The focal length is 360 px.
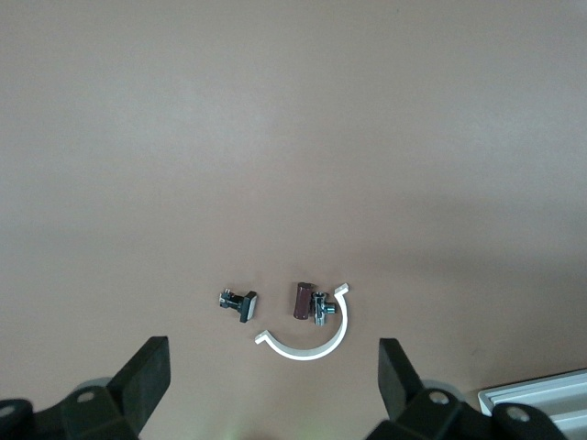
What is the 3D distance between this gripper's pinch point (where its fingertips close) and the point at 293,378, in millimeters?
570

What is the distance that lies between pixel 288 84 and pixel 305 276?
0.331 m

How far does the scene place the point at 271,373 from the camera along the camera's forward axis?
68.4 centimetres

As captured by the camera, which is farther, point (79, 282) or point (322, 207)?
point (79, 282)

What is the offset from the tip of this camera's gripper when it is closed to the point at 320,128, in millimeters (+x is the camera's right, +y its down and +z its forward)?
(51, -221, 430)

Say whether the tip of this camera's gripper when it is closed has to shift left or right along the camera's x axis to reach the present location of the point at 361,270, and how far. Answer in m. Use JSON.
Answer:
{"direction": "right", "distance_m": 0.127}

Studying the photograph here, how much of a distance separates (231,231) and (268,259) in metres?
0.083

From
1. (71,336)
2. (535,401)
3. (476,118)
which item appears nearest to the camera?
(476,118)

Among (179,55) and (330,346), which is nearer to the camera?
(179,55)

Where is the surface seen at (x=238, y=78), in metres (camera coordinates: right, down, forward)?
(-0.095, -0.242, 0.588)

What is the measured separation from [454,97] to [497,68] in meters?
0.078

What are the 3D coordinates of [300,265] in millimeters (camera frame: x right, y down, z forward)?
(7, 75, 641)

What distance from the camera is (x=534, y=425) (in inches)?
3.63

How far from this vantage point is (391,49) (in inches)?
22.21

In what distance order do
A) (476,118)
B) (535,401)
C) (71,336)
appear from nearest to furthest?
(476,118) → (535,401) → (71,336)

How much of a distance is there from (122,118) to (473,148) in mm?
598

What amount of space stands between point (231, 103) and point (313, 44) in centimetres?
16.3

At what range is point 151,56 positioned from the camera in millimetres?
590

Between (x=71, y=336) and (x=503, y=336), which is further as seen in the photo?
(x=71, y=336)

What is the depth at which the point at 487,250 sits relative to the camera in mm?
615

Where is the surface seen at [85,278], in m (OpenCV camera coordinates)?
(-0.402, 0.104, 0.673)

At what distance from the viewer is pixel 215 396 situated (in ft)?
2.300

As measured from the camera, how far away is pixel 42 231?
26.01 inches

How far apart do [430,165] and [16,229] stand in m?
0.762

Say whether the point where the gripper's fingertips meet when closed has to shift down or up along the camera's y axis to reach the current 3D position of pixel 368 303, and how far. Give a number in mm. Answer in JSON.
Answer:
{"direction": "down", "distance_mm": 83}

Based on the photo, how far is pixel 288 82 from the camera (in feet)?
1.916

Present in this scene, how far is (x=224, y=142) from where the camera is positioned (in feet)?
1.998
